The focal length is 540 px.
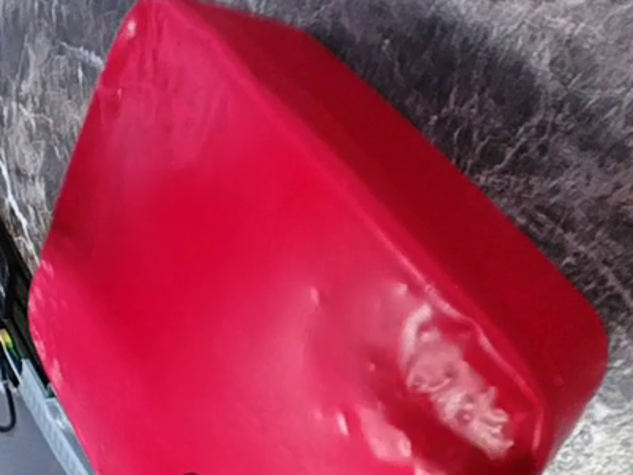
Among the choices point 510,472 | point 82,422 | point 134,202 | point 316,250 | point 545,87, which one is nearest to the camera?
point 510,472

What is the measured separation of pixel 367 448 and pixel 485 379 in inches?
1.30

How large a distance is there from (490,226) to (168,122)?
0.096 meters

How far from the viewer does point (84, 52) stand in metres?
0.318

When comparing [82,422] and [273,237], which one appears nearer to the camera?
[273,237]

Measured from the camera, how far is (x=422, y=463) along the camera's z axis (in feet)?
0.336

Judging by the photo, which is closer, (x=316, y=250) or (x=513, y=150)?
(x=316, y=250)

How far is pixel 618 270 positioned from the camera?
134 millimetres

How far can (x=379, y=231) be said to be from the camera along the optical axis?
0.353 ft

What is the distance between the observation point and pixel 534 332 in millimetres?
102

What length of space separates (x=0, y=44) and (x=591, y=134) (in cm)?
51.0

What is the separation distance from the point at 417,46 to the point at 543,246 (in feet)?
0.250

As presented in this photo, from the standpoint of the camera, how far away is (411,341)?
103mm

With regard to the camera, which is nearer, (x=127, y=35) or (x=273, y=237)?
(x=273, y=237)

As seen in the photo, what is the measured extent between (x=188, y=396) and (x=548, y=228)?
11.6 centimetres

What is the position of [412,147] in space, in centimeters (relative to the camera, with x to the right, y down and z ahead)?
(2.7, -2.6, 15.1)

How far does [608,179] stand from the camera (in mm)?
134

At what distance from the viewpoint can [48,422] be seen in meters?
0.397

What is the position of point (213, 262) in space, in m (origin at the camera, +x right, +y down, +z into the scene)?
(-0.027, 0.007, 0.141)

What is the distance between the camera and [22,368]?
0.422 meters

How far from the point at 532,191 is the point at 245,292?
0.086 meters

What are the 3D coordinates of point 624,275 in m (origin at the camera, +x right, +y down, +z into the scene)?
(0.085, 0.010, 0.133)

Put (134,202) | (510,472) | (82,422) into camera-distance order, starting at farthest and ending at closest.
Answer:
(82,422), (134,202), (510,472)
